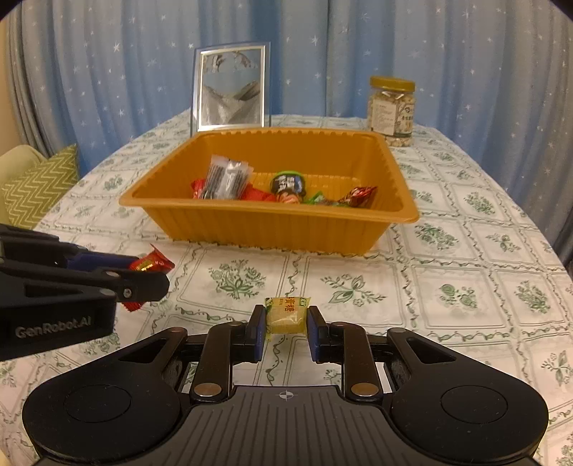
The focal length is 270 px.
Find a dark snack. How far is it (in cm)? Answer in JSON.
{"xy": [287, 185], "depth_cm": 31.6}
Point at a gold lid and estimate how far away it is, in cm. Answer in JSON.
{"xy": [389, 83], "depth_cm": 41.2}
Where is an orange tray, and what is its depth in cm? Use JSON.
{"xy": [335, 161], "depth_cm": 35.8}
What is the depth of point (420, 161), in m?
0.42
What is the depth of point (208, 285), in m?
0.23
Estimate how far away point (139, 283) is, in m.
0.13
